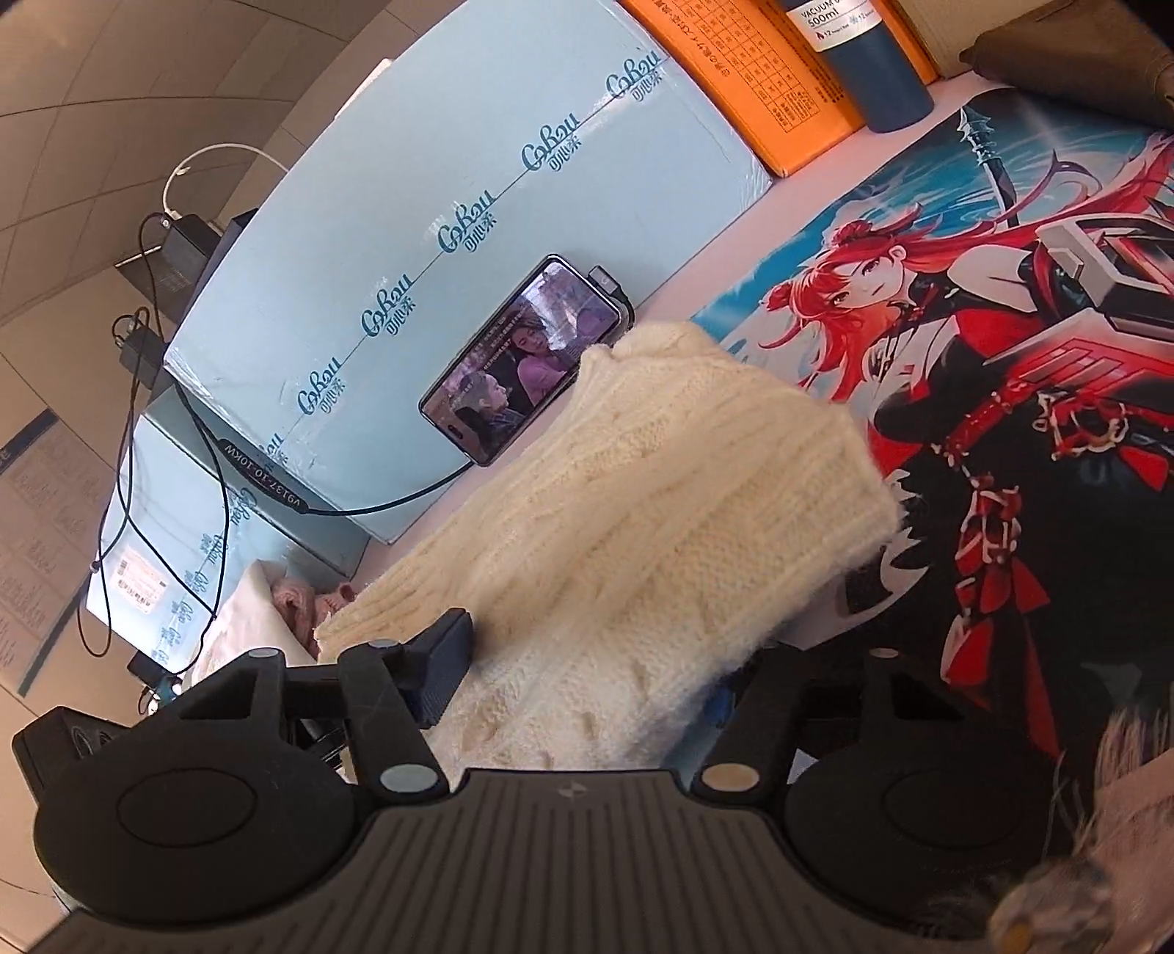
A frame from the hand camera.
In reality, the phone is 7.7 cm wide.
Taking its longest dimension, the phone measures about 16.5 cm.
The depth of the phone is 40.6 cm.
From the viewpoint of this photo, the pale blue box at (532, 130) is 34.1 cm away.
